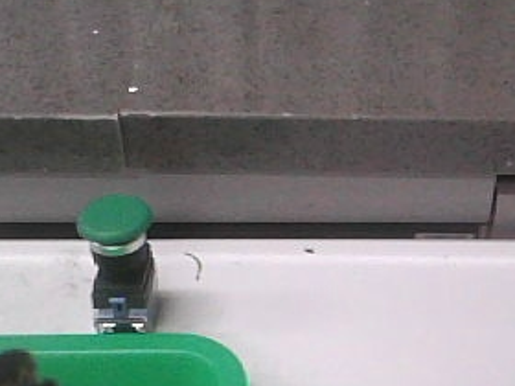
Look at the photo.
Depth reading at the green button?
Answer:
46.9cm.
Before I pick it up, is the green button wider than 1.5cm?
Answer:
Yes.
